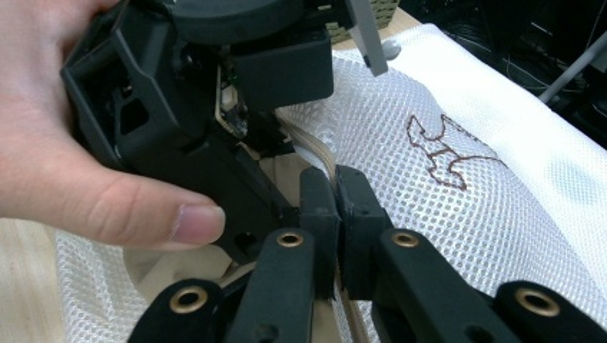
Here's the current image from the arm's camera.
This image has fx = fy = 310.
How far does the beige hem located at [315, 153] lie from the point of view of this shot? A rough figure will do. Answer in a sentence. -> The beige hem located at [315, 153] is at a depth of 16cm.
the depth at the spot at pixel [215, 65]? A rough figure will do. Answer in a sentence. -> From the viewpoint of this photo, the spot at pixel [215, 65] is 8cm away.
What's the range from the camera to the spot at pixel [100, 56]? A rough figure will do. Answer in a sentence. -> In camera coordinates, the spot at pixel [100, 56] has a depth of 7cm.
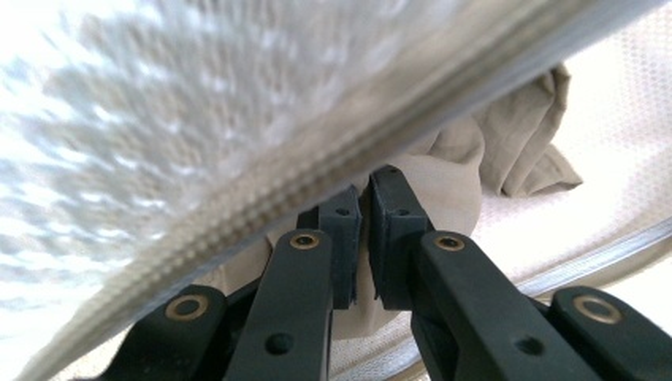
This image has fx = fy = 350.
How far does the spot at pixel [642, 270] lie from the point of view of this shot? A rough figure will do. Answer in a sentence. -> The spot at pixel [642, 270] is at a depth of 14cm.
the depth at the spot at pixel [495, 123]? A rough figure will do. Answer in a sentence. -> From the viewpoint of this photo, the spot at pixel [495, 123] is 15cm away.
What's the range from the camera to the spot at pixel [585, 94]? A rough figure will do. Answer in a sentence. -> In camera coordinates, the spot at pixel [585, 94] has a depth of 18cm.
